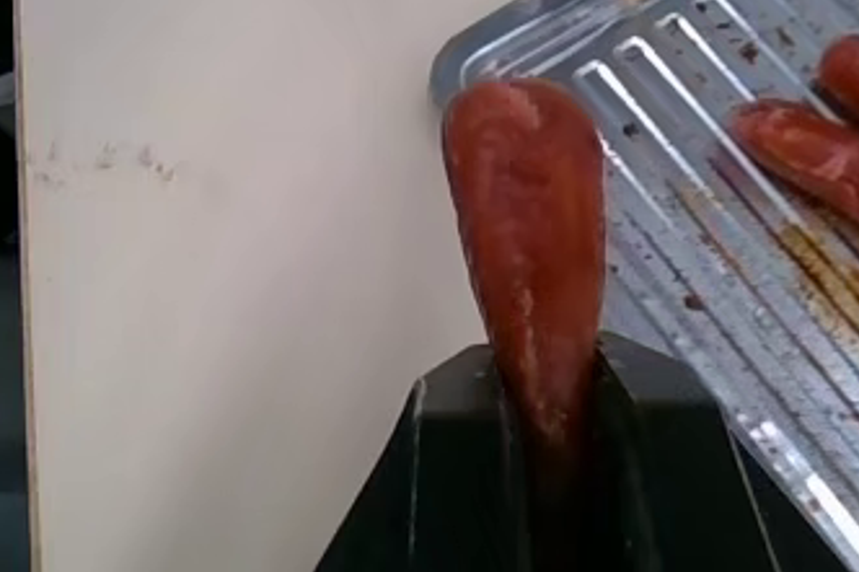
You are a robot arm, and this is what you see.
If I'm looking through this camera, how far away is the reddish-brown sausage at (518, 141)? It's about 94 millimeters away.
